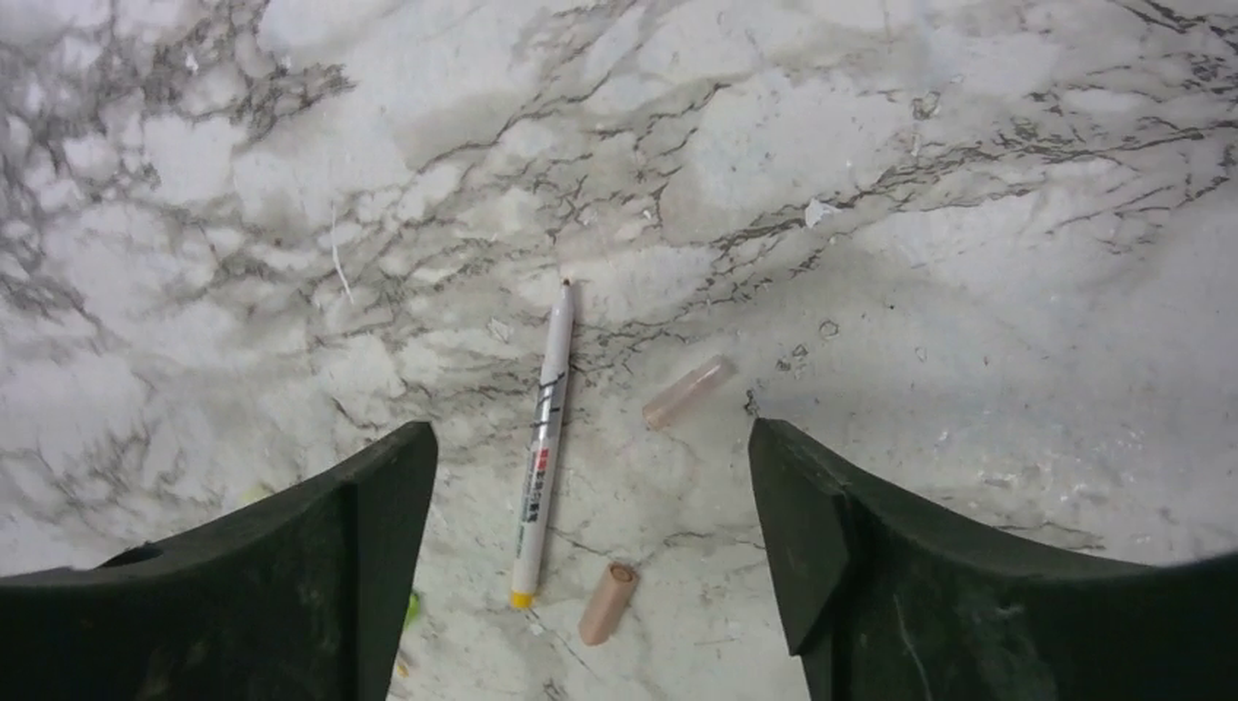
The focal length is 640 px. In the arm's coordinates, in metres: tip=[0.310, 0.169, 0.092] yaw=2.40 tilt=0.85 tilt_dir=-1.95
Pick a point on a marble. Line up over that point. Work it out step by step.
Marble: at (883, 196)
Spot straight below the gripper: (686, 385)
Offset right in the picture ≈ 0.063 m
Offset up in the picture ≈ 0.062 m
Picture right, in the arm's axes = (cos(yaw), sin(yaw)) = (cos(2.40), sin(2.40)) = (-0.737, 0.675)
Picture up, in the arm's axes = (-sin(yaw), cos(yaw)) = (-0.675, -0.737)
Move = offset right × picture right + offset up × picture up = 0.063 × (-0.737, 0.675) + 0.062 × (-0.675, -0.737) = (-0.088, -0.003) m
Goal = tip + move = (0.310, 0.169) + (-0.088, -0.003) = (0.222, 0.166) m
Length of the move = √((-0.088)² + (-0.003)²) = 0.088 m
Already lined up (within 0.02 m)? 0.088 ≥ 0.02, so no
